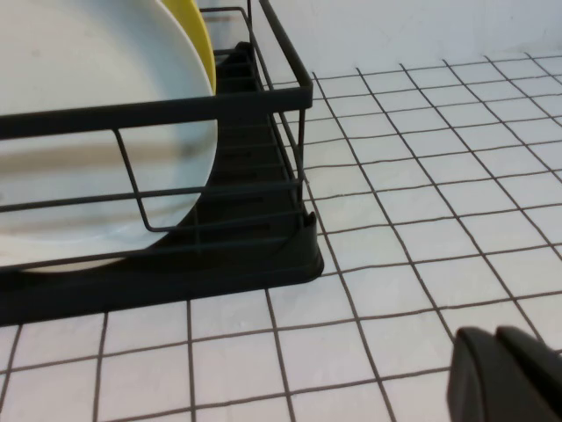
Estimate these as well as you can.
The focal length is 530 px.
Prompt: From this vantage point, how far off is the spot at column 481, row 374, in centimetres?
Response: The camera sees the spot at column 481, row 374 at a depth of 9.2 cm.

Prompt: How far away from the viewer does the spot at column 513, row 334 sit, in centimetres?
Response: The spot at column 513, row 334 is at a depth of 10.8 cm.

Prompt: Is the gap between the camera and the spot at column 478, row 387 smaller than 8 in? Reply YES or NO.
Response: YES

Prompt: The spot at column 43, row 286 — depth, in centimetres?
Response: The spot at column 43, row 286 appears at a camera distance of 34.2 cm.

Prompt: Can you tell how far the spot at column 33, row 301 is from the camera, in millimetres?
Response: The distance between the lens and the spot at column 33, row 301 is 341 mm.

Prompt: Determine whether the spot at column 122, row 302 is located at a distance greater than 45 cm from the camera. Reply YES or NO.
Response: NO

